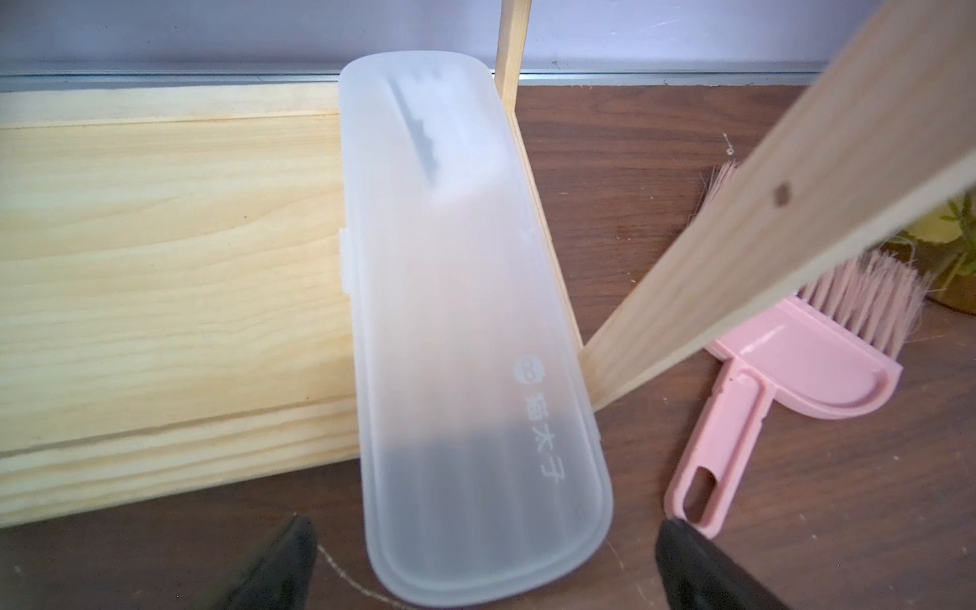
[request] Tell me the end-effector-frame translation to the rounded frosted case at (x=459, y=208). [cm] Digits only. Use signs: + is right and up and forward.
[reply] (-1.2, 6.5, 8.1)
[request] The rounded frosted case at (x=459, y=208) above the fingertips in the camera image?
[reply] yep
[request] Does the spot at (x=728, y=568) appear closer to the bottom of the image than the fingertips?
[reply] yep
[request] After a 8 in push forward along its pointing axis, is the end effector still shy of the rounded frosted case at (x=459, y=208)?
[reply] nope
